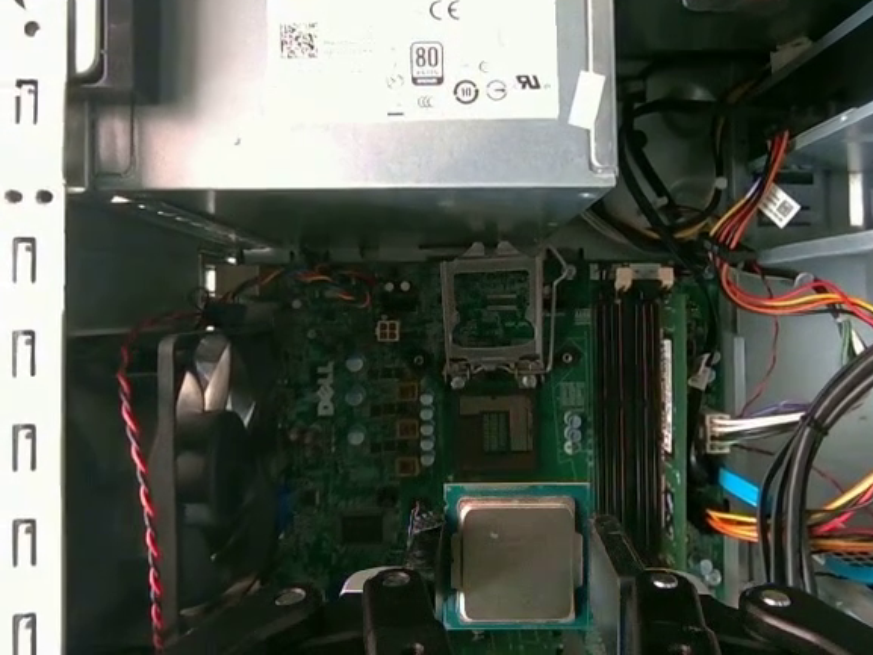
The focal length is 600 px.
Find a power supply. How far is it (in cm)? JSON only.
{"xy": [365, 80], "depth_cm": 16.2}
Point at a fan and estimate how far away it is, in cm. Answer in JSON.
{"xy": [211, 459], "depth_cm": 18.7}
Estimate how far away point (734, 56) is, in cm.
31.4
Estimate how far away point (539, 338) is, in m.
0.29
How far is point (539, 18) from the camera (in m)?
0.16
